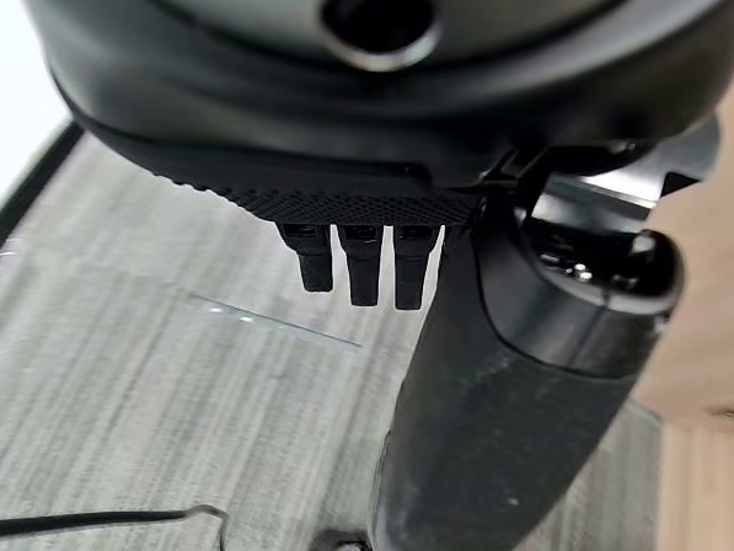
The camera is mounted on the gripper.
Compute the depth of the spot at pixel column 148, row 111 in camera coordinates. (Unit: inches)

2.3 in, roughly.

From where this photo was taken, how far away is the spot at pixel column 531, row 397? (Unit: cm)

Maybe 7.0 cm.

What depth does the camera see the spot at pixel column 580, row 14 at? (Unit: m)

0.045 m, roughly.

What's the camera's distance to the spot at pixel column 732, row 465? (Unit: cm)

Depth: 50.3 cm.

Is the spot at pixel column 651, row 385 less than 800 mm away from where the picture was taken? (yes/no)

Yes.

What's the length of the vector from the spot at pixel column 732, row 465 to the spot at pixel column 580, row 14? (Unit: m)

0.759 m or so.

